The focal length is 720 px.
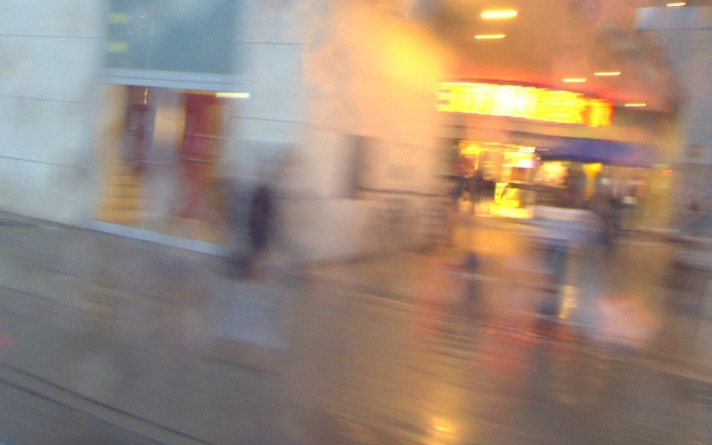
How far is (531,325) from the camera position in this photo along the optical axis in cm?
769

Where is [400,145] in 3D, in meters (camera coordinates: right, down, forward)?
(0.72, -1.22, 12.07)

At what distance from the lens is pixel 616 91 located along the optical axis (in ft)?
69.9

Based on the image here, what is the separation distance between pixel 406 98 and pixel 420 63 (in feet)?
2.60

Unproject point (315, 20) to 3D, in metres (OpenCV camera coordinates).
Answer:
(-0.50, -2.38, 8.77)

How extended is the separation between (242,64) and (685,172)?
2166 centimetres

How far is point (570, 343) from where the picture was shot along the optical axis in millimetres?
7559

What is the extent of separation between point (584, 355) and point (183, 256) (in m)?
4.83

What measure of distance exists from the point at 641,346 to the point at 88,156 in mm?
7392

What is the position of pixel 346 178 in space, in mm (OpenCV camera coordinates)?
(-148, -595, 10190)

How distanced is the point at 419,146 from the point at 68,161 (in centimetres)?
599

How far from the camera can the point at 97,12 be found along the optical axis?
9.91 metres

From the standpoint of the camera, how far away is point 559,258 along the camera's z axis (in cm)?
738

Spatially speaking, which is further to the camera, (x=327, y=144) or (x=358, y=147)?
(x=358, y=147)

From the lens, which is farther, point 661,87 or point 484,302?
point 661,87

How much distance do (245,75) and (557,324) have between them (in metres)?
4.58

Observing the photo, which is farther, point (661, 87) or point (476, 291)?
point (661, 87)

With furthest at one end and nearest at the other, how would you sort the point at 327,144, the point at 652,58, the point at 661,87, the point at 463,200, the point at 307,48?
the point at 661,87 > the point at 652,58 > the point at 463,200 > the point at 327,144 > the point at 307,48

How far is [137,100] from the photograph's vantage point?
32.5 ft

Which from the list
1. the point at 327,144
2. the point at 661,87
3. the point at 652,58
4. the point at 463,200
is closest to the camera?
the point at 327,144

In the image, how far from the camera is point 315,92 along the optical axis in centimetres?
907

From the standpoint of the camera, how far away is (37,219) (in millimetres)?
10430

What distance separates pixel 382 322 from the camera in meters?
7.26
